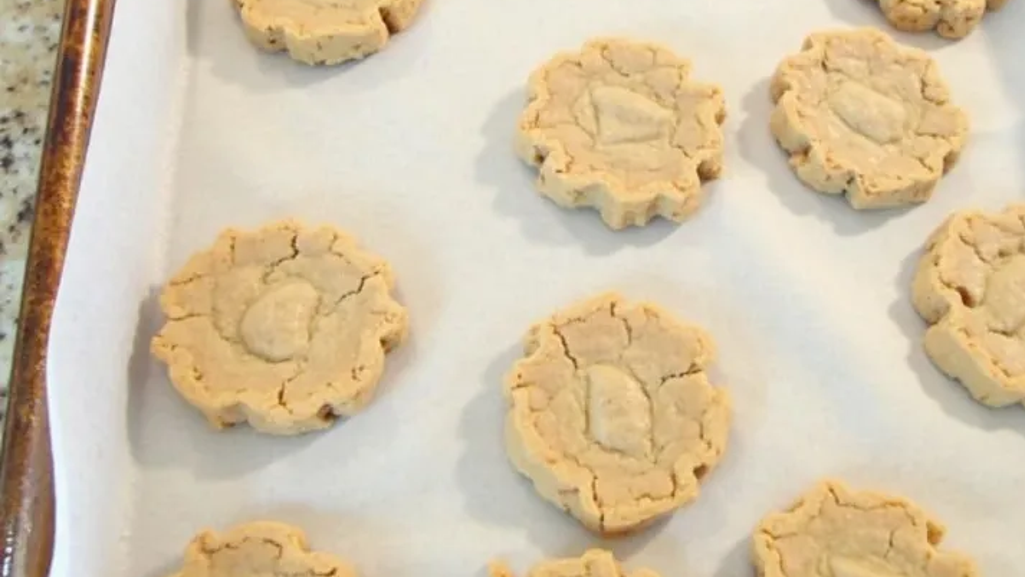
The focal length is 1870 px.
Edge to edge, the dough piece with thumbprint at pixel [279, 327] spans 5.9 centimetres.
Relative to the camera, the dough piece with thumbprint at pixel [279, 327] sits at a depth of 43.5 centimetres.
